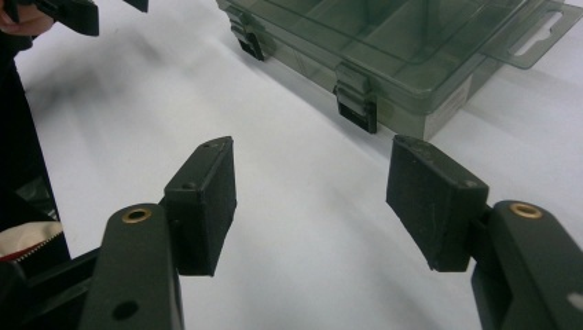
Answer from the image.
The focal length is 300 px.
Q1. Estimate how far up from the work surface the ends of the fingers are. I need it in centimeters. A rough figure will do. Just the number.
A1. 5

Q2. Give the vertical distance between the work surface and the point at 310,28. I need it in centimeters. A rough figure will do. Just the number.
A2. 4

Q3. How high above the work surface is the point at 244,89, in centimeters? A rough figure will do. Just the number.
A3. 0

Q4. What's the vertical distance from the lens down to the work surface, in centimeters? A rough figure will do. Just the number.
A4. 15

